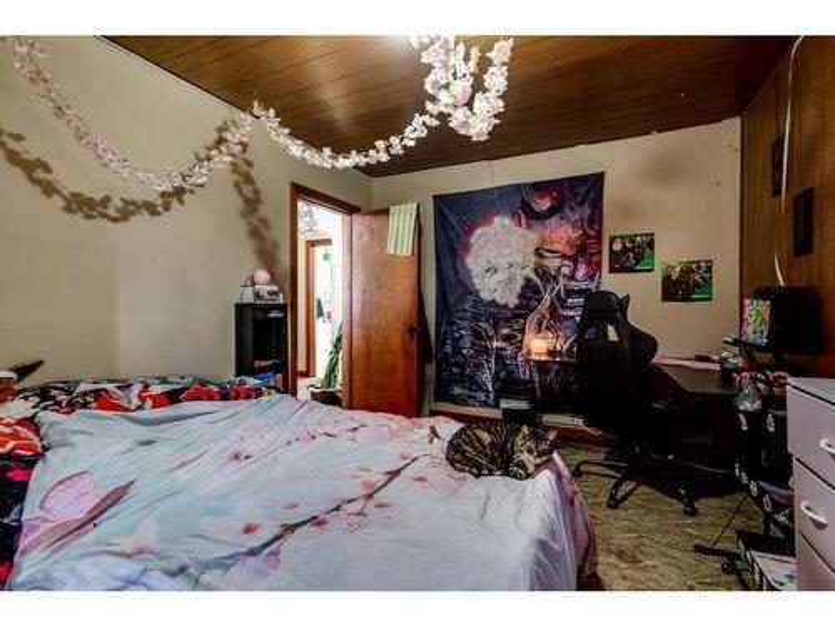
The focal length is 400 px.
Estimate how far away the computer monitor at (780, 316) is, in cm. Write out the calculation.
Endpoints: (740, 320), (822, 320)
Real size ≈ 37.0 cm
Apparent size = 822 − 740 = 82 px
Distance = focal length × real size ÷ apparent size = 400 × 37.0 ÷ 82 = 180.5 cm
